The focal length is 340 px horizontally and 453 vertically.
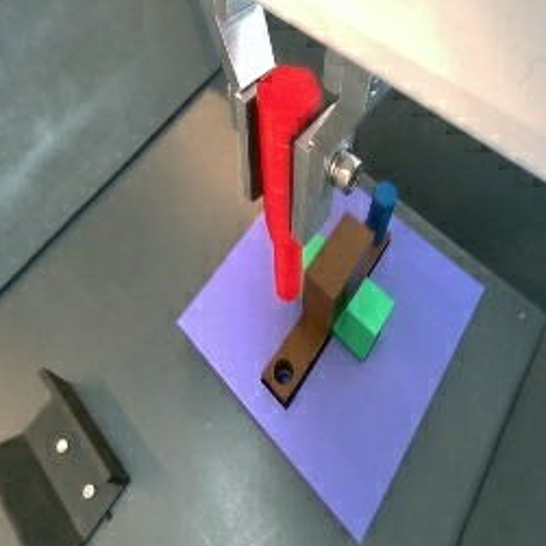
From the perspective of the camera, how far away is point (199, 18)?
54.1 cm

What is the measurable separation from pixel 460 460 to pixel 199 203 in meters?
0.386

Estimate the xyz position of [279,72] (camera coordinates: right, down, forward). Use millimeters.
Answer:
(2, -52, 117)

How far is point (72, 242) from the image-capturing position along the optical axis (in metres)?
0.456

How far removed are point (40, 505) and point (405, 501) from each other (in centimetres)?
36.1

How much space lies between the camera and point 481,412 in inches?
14.30

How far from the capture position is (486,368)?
0.379m

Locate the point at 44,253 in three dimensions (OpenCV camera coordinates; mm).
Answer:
(-311, -20, 451)

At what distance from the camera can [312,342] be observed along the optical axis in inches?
12.94

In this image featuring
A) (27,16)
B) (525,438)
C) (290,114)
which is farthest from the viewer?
(27,16)

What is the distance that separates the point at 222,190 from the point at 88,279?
0.199m

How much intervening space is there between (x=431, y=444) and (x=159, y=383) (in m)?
0.298

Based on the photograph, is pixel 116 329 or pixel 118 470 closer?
pixel 118 470

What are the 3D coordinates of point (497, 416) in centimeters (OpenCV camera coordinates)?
(23.8, 11.4, 36.2)

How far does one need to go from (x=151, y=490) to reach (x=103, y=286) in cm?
20.0

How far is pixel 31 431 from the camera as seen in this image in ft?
1.188

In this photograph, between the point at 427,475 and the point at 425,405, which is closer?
the point at 425,405

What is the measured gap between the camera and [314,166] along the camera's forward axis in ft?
0.373

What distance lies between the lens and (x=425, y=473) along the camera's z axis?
1.129 feet

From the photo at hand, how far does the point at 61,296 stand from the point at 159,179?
17.6 centimetres

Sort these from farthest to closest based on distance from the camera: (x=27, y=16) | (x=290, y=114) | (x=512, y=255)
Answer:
(x=27, y=16)
(x=512, y=255)
(x=290, y=114)

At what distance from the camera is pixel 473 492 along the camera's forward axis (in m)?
0.337

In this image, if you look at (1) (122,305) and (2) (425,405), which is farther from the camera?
(1) (122,305)
